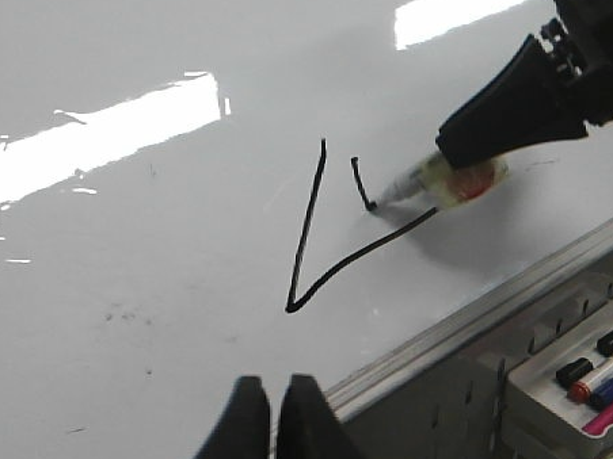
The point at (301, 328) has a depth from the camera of 36.6 centimeters.
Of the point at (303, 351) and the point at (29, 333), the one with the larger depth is the point at (303, 351).
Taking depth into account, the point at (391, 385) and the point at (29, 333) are 19.1 centimeters apart.
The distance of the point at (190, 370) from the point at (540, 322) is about 36.1 centimeters.
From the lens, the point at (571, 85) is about 33.1 centimeters away.
